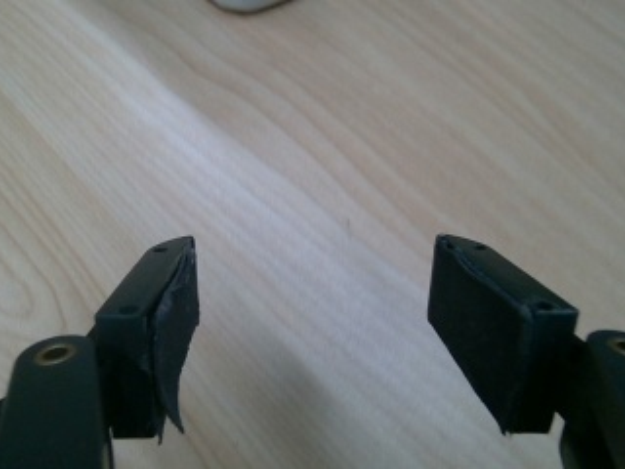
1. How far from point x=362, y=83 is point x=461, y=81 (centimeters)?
5.7 cm
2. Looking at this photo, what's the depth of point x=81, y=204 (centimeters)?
14.9 cm
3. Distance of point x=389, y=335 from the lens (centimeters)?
15.8 cm
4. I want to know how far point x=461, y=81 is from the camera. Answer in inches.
8.9 in
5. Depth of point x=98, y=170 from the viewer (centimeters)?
15.6 cm
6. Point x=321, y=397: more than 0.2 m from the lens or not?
nope
